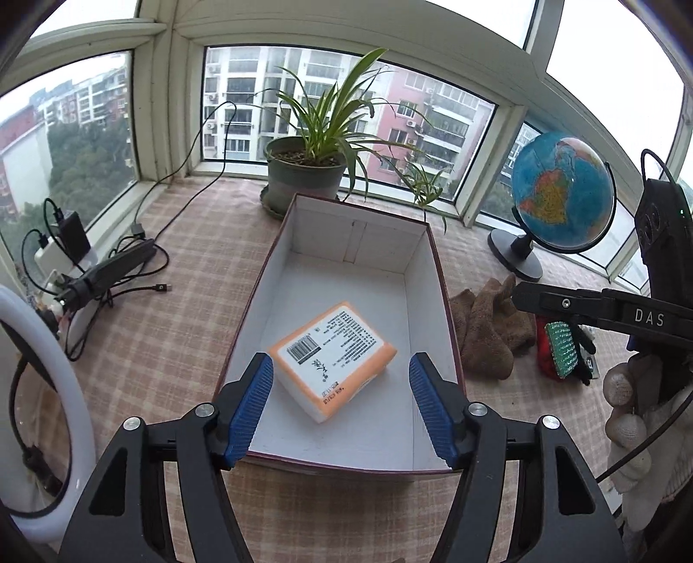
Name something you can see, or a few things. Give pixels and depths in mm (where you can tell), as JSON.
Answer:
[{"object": "open maroon box", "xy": [442, 303], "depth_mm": 257}, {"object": "brown cloth", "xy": [490, 334], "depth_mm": 307}, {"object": "globe", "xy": [559, 191], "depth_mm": 330}, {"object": "white ring light", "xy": [43, 390]}, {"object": "potted plant", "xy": [308, 173], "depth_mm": 372}]

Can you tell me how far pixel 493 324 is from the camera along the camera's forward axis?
34.7cm

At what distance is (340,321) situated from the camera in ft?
0.906

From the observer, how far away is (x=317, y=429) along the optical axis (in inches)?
9.35

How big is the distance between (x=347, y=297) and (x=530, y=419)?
12.96 inches

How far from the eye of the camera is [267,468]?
20.1 cm

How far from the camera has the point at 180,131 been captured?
412 millimetres

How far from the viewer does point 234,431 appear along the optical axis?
65 millimetres

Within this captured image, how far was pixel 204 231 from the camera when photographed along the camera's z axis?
39.6 cm

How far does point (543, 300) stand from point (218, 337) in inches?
12.13

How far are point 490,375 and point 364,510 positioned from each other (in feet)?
0.777

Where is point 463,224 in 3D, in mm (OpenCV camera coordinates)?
(302, -160, 600)

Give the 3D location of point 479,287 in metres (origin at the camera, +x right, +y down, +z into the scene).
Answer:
(0.254, -0.001, 0.445)

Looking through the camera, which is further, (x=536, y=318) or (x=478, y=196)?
(x=478, y=196)

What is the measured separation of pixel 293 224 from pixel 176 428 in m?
0.312

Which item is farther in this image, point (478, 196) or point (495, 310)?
point (478, 196)

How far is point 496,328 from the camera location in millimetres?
346

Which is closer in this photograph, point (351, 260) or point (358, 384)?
point (358, 384)
